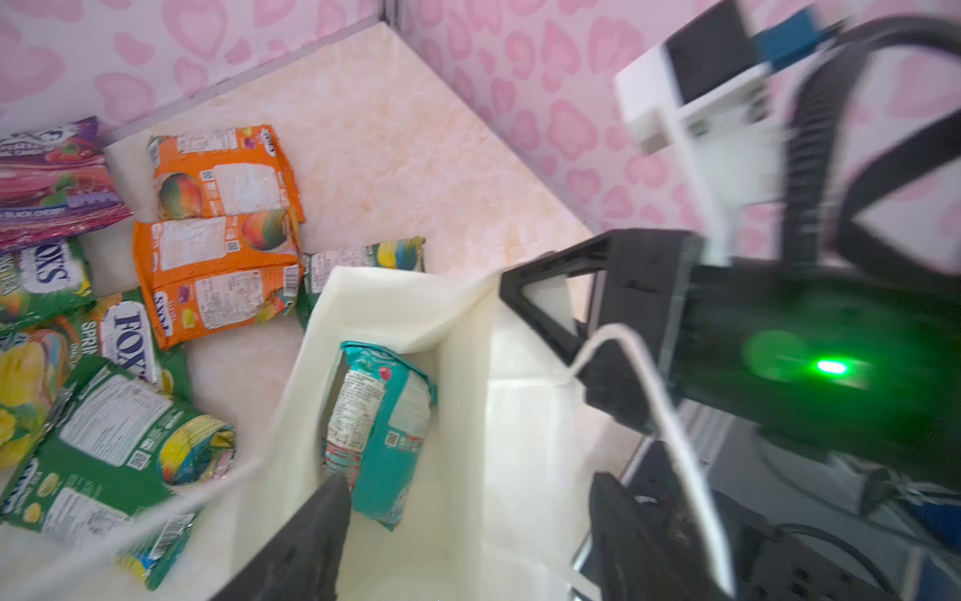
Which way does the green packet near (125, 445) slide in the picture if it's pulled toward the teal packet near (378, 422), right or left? right
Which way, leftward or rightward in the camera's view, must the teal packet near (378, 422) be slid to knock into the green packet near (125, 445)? leftward
